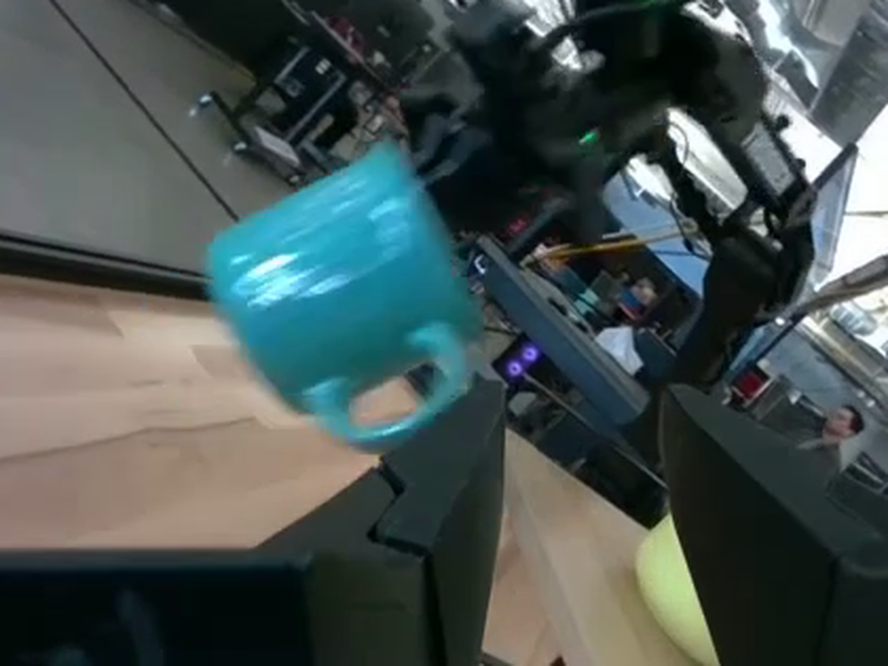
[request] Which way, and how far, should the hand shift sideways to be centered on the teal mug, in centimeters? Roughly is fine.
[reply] Left: 8 centimeters.
